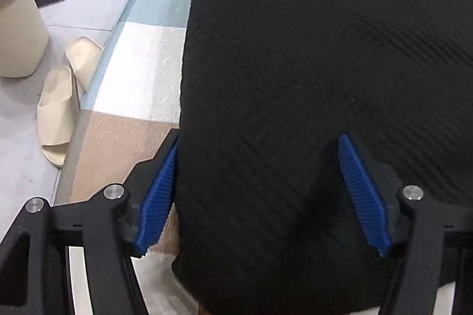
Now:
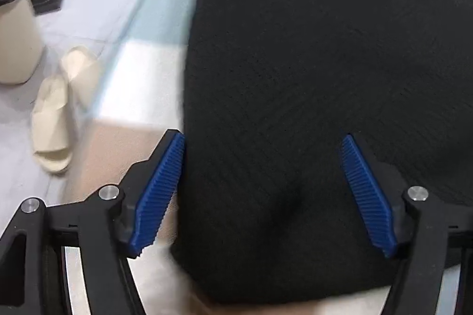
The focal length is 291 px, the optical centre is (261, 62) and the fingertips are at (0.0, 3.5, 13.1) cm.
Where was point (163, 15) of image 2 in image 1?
out of view
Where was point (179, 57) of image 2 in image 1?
[182, 40]
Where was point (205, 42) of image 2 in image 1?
[210, 23]
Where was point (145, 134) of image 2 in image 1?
[143, 127]
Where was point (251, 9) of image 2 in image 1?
out of view
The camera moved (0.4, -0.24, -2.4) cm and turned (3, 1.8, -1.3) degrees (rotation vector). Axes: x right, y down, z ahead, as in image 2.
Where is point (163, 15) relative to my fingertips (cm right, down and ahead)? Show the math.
In image 1: out of view, so can't triangulate
Estimated depth ≈ 22.3 cm
Right of the camera ≈ -7.9 cm
Down from the camera ≈ -3.8 cm
From the fingertips = (right, down, depth) − fingertips = (-7.9, -3.8, 22.3) − (0.0, 3.5, 13.1) = (-7.9, -7.3, 9.2) cm
Would the fingertips close on that exact spot? no
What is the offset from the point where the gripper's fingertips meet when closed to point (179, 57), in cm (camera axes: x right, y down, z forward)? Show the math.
In image 1: (182, 40)
Lens distortion: small
With the camera's turn undone = (182, 40) rotated by (-3, -1.8, 1.3) degrees = (173, 53)
Disparity in x = 173 − 179 = -6 px, too small to triangulate
Estimated depth ≈ 20.1 cm
Right of the camera ≈ -5.9 cm
Down from the camera ≈ -0.4 cm
From the fingertips = (right, down, depth) − fingertips = (-5.9, -0.4, 20.1) − (0.0, 3.5, 13.1) = (-5.9, -3.9, 7.0) cm
Would the fingertips close on that exact spot? no
